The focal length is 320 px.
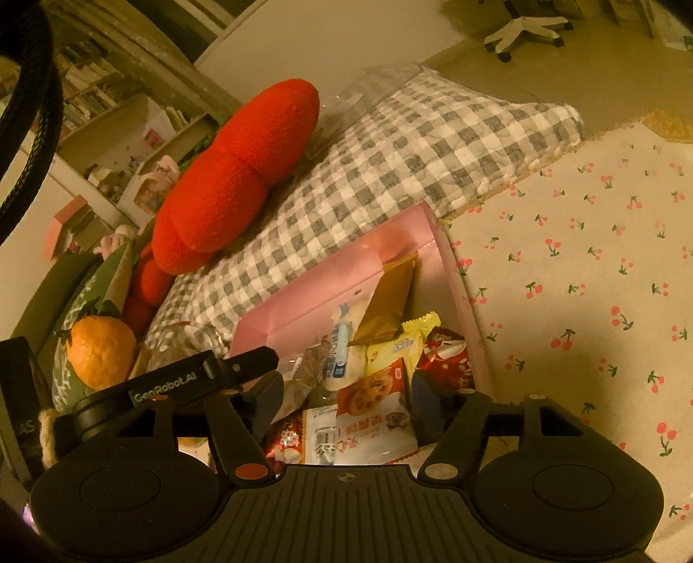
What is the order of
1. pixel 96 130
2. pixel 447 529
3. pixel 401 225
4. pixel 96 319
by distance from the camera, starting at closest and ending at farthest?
pixel 447 529
pixel 401 225
pixel 96 319
pixel 96 130

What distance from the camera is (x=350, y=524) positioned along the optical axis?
0.142ft

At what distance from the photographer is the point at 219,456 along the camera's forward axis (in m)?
0.06

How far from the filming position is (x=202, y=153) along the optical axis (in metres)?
0.39

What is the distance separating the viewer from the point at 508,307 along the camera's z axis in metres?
0.21

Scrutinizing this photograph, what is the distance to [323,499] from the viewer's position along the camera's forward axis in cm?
4.9

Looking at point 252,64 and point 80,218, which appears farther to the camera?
point 252,64

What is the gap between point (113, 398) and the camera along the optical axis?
11.3cm

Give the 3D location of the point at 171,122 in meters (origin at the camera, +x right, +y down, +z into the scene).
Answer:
(-1.148, -1.155, 1.658)

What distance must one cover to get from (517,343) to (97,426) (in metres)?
0.24

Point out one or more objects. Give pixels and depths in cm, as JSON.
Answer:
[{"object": "orange biscuit packet", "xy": [373, 412], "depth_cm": 17.6}, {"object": "yellow packet", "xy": [403, 347], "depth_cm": 21.3}, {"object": "cherry-print cloth", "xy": [585, 260], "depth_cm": 18.0}, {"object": "red packet", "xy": [446, 360], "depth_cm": 17.7}]

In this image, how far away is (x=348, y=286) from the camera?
33.4 centimetres

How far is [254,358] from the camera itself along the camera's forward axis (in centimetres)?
19.5

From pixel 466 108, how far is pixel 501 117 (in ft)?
0.14

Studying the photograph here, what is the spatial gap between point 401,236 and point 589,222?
0.17 m

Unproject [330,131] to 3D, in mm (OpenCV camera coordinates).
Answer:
(-28, -278, 483)

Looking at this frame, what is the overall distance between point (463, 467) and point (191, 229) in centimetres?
40.0
